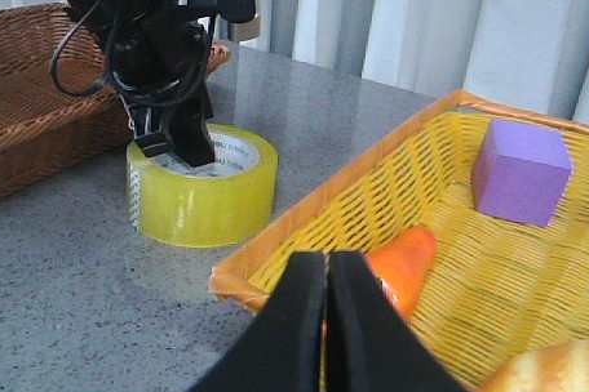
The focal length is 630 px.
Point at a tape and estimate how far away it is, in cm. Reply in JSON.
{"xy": [200, 197], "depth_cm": 43.2}
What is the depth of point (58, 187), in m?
0.490
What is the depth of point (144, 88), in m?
0.427
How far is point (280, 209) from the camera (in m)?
0.505
